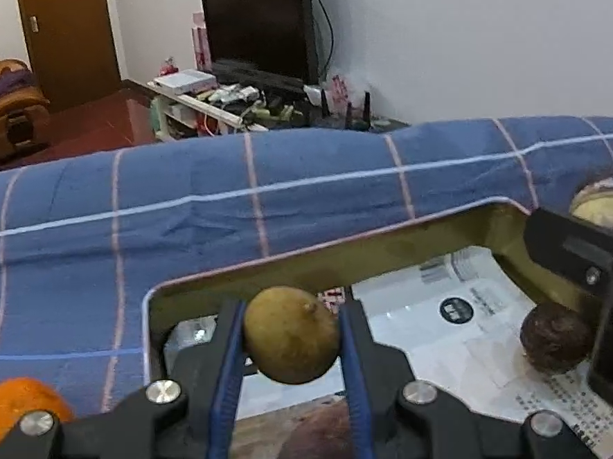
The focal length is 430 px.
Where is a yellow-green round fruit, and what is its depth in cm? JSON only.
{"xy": [292, 334], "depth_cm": 10.1}
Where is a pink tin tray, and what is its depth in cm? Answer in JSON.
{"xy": [305, 263], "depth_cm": 20.3}
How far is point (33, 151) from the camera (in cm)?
276.5
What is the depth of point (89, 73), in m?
3.785
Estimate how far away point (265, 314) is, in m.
0.104
